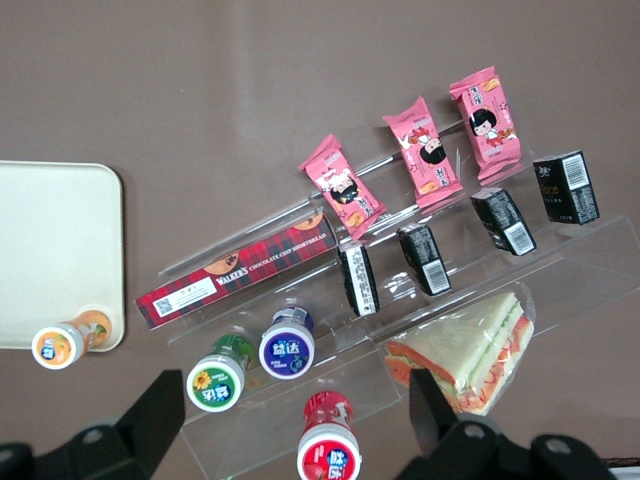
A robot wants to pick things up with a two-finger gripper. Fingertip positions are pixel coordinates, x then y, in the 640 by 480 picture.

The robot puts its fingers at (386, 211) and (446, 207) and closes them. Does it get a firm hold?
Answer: No

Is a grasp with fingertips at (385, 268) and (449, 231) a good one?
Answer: Yes

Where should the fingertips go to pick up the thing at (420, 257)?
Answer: [[397, 265], [443, 248]]

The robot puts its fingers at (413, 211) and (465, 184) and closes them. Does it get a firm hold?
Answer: No

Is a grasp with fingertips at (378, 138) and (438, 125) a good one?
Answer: Yes

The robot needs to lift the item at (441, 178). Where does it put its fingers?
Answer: [[392, 183], [449, 142]]

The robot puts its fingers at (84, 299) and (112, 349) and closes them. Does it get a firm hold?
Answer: No

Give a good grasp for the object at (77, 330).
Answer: [[55, 314], [85, 363]]

